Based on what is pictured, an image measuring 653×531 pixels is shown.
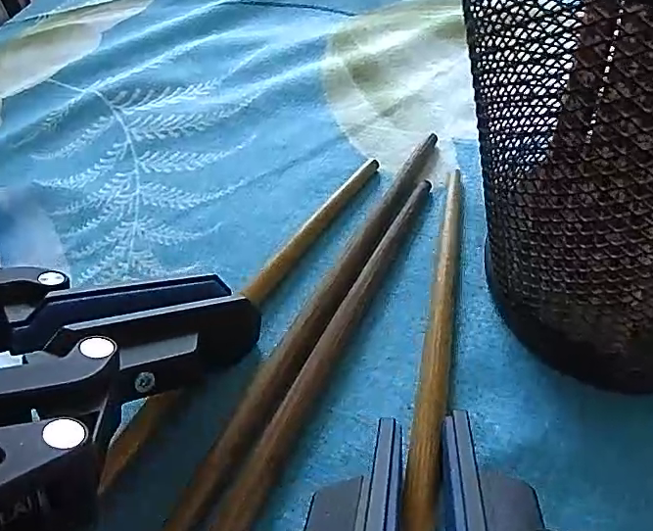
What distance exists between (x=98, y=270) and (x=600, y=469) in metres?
0.17

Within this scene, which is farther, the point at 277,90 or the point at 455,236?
the point at 277,90

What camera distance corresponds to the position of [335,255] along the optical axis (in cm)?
17.2

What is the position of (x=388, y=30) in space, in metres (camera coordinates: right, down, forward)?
(0.024, -0.102, 0.246)

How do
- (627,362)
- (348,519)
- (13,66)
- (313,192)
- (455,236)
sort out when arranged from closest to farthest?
(348,519), (627,362), (455,236), (313,192), (13,66)

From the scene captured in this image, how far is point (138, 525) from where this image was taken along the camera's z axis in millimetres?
133

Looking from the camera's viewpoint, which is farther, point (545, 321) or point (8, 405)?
point (545, 321)

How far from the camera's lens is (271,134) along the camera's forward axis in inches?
8.64

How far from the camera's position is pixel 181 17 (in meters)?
0.31

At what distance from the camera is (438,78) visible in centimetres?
21.6

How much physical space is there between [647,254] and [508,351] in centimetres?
5.0

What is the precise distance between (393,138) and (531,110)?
110 millimetres

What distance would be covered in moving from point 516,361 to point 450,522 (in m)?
0.06

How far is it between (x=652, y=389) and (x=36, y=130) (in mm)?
295

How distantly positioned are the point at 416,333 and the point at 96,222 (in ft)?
0.44

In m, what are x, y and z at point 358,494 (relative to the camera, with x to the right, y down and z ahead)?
(0.005, 0.039, 0.097)

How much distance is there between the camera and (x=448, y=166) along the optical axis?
7.23 inches

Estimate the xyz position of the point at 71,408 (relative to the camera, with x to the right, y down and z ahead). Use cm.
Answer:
(-4.9, 2.6, 10.5)

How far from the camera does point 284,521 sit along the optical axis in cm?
12.5

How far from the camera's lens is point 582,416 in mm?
121

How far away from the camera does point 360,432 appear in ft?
0.44

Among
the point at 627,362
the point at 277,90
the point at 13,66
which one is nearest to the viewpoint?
the point at 627,362

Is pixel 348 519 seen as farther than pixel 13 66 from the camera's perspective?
No
